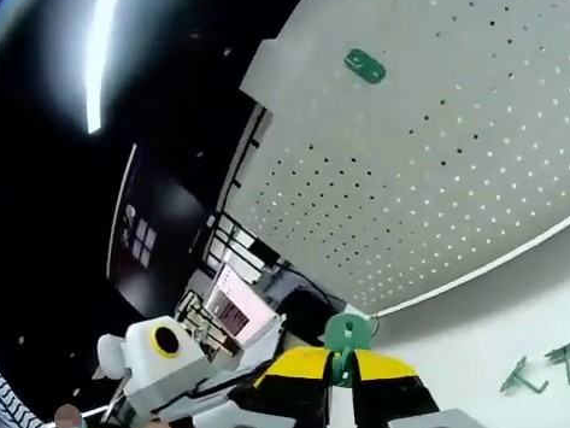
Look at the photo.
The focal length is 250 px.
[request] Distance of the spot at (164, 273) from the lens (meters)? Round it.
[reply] 0.73 meters.
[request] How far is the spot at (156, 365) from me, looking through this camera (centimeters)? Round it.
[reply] 14 centimeters.
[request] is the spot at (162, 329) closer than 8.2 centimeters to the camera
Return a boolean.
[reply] False
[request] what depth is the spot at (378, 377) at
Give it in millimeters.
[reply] 72 millimeters.
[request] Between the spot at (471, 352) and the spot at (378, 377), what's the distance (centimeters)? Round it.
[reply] 26 centimeters.
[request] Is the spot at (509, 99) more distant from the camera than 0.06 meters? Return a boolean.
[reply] True
